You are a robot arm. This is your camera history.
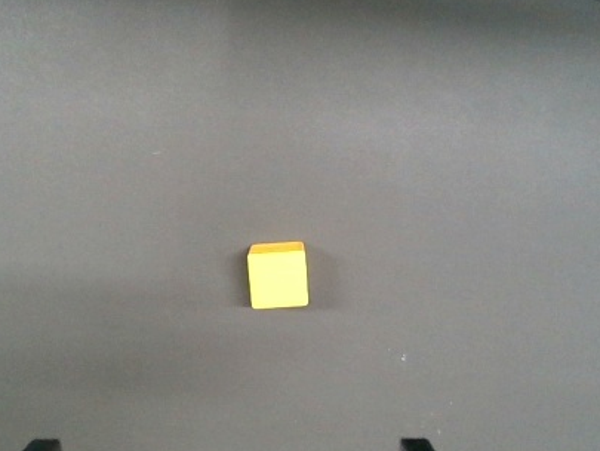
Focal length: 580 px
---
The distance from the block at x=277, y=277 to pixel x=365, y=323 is 12 centimetres.
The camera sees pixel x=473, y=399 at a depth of 57 centimetres.
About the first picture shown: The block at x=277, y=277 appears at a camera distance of 49 centimetres.
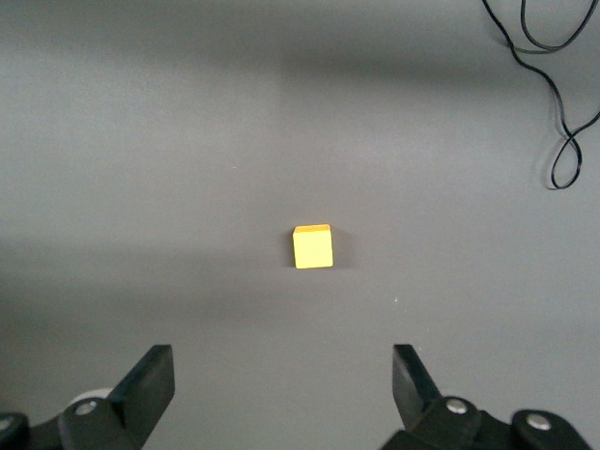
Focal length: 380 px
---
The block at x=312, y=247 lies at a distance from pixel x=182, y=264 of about 21 centimetres.
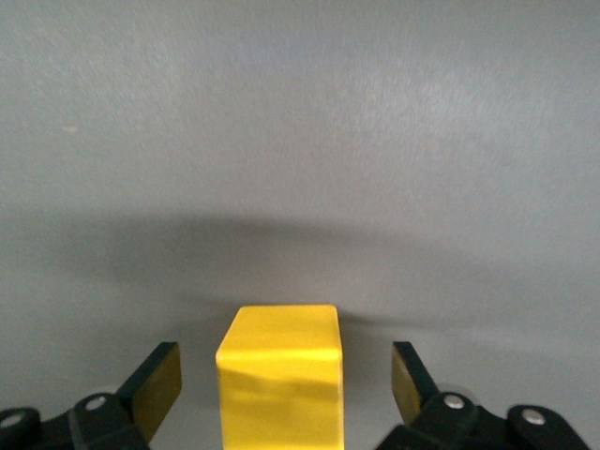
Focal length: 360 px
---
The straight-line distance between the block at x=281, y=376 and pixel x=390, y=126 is 12 centimetres.
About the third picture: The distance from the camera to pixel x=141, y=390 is 12 centimetres.
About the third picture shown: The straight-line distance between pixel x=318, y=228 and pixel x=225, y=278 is 5 centimetres.
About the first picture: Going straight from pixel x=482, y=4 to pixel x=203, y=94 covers 26 centimetres.
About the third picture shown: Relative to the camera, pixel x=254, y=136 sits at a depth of 17 centimetres.
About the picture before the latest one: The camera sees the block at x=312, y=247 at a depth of 50 centimetres.
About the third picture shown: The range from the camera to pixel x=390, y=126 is 17 centimetres.
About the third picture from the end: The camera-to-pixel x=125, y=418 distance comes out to 56 centimetres.
